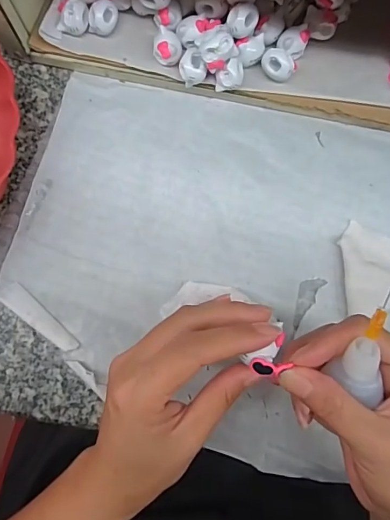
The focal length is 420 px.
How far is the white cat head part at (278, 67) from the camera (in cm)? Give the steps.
Opposite edges: (260, 65), (295, 65)
True size ~ 2.6 cm
Size in the image = 295 - 260 = 35 px
Distance from the camera = focal length * true size / size in the image = 420 * 2.6 / 35 = 31.2 cm
